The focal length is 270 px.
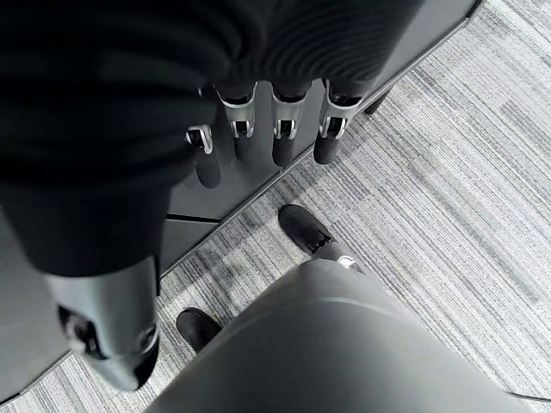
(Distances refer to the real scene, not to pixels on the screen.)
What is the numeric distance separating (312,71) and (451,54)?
2.269ft

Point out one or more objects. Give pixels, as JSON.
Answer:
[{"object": "striped grey floor", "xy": [482, 172]}]

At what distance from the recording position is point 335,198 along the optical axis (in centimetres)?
57.1

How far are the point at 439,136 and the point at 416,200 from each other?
140mm

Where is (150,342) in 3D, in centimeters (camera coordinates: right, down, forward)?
(-3.7, 4.1, 9.1)

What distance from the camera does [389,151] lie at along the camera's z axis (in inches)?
22.27

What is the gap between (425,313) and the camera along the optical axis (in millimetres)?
528

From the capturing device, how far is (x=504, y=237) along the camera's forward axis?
52.1 cm

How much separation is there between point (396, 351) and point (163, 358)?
597 mm

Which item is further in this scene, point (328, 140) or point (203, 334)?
point (203, 334)

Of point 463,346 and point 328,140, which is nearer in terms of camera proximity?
point 328,140

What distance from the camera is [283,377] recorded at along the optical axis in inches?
4.01

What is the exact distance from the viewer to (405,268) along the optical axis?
1.769 ft

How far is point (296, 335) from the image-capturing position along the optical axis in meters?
0.121

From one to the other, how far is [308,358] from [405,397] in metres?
0.035

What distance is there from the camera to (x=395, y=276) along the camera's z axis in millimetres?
540

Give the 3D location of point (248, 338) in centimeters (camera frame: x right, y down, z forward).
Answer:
(-0.6, 5.6, 12.7)

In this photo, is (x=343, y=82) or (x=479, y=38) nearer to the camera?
(x=343, y=82)
